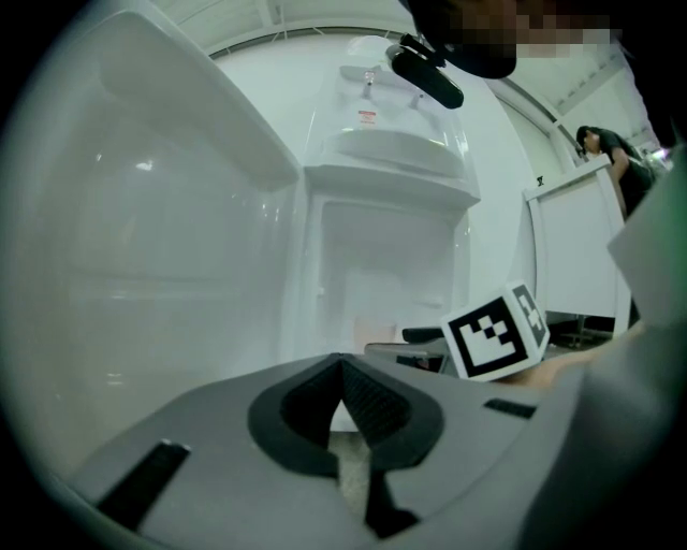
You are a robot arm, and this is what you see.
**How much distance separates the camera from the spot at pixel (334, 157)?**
192 mm.

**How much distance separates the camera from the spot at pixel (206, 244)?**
118 mm.

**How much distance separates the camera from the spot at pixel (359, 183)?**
222 mm.

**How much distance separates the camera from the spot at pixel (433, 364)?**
140 mm.

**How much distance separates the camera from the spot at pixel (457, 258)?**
238 mm.

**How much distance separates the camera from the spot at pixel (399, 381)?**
65 mm.

